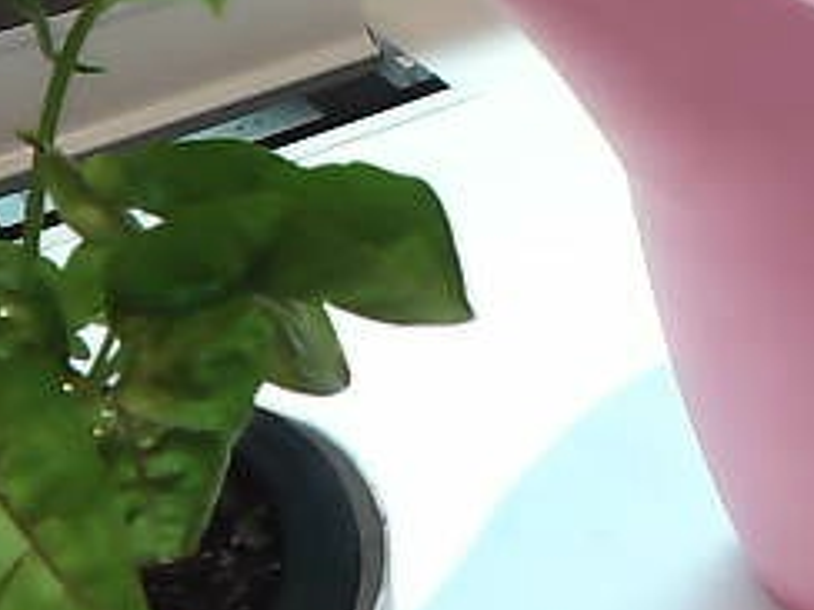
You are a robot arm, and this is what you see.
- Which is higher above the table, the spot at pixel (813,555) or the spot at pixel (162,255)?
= spot at pixel (162,255)
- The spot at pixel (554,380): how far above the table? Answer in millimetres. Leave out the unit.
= 0
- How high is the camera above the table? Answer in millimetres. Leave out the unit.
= 353
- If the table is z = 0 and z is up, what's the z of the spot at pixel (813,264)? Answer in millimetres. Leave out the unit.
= 157
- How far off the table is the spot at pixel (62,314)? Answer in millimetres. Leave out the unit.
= 213
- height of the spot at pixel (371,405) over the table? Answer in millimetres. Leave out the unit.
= 0
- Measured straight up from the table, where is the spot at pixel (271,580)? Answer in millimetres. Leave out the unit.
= 127
